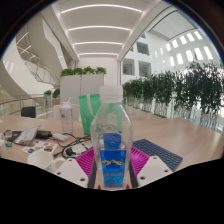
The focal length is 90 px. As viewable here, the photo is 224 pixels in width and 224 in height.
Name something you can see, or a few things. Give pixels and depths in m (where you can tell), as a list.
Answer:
- green bottles (88, 108): 0.507 m
- cables (71, 151)

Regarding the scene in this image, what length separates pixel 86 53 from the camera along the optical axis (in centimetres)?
677.1

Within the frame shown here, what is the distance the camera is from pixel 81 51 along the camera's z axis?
620.8 centimetres

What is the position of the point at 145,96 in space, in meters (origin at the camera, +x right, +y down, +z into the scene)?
(1.363, -0.621, 3.407)

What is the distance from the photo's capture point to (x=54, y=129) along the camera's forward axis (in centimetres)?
57.3

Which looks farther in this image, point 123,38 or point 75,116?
point 123,38

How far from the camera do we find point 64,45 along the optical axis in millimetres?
4076

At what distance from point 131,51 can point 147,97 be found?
18.289ft

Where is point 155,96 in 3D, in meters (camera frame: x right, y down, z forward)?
(1.538, -0.538, 2.836)

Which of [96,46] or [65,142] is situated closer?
[65,142]

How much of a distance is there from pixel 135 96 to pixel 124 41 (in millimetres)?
4680

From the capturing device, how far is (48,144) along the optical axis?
1.153ft

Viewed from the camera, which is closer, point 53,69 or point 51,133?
point 51,133

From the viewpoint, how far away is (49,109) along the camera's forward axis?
9.702 ft

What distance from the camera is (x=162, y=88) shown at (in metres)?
2.430

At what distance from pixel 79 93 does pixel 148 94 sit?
2590mm

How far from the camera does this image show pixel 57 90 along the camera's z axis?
2.677 m

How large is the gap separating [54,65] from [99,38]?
3.767 meters
